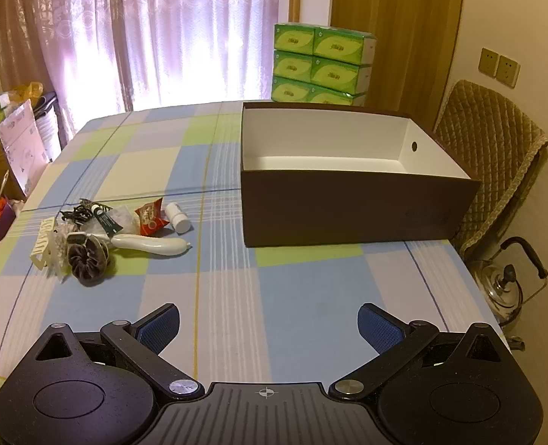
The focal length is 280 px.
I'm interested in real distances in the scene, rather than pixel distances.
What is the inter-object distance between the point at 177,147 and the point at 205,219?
0.245 m

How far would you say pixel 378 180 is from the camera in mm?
301

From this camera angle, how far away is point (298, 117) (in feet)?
1.569

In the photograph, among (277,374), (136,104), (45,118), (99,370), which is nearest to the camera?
(99,370)

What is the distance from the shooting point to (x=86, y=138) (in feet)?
1.989

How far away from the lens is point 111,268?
32.4 centimetres

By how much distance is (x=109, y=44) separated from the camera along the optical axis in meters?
1.051

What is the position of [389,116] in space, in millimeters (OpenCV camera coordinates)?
(221, -205, 484)

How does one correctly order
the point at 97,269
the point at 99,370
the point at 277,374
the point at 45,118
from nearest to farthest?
the point at 99,370, the point at 277,374, the point at 97,269, the point at 45,118

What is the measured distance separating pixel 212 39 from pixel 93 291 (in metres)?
1.390

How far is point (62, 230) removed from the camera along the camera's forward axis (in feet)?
1.082

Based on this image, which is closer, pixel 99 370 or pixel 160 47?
pixel 99 370

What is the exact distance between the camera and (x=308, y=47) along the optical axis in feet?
2.004

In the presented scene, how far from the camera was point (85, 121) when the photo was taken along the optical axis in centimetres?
128.9

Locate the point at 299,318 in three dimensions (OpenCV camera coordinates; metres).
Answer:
(0.028, 0.102, 0.290)

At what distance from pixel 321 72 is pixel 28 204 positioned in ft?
2.407

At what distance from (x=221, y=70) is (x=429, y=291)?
1456mm

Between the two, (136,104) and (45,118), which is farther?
(136,104)

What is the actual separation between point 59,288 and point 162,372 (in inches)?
13.72

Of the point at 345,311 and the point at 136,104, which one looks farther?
the point at 136,104

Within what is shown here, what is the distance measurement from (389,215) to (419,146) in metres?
0.233

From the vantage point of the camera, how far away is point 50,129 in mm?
1095

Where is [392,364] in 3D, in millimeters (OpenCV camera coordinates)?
(32, 37, 63)
